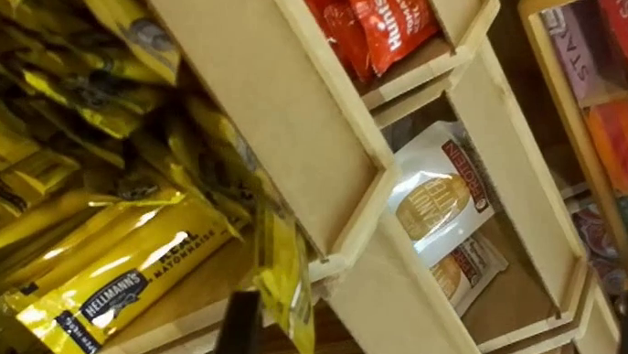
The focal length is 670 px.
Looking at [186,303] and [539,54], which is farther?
[539,54]

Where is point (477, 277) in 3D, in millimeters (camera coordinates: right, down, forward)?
(97, 60, 394)

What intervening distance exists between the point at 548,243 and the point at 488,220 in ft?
0.147

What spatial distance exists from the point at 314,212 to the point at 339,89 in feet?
0.138

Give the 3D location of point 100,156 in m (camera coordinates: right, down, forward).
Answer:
(-0.062, -0.006, 0.196)

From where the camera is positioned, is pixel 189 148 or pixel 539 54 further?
pixel 539 54

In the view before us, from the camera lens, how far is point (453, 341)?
0.899 ft

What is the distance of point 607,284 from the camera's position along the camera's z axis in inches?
15.58

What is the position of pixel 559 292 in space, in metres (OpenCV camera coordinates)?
(0.135, 0.063, 0.362)

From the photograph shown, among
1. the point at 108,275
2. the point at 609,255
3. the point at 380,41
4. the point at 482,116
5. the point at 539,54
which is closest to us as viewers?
the point at 108,275

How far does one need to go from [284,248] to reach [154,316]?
2.74 inches

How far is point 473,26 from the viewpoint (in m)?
0.297

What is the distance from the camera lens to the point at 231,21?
195 millimetres

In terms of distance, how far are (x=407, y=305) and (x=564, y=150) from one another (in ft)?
0.650

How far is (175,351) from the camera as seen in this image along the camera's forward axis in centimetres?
23.3

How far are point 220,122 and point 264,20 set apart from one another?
1.57 inches

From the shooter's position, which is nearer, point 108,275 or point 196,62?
point 196,62

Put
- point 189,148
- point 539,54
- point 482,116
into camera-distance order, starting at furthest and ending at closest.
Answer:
point 539,54
point 482,116
point 189,148

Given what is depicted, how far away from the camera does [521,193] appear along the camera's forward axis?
344 mm

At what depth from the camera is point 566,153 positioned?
0.405m

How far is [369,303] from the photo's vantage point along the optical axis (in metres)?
0.241

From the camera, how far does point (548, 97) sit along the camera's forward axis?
39.4cm

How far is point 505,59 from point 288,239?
244mm
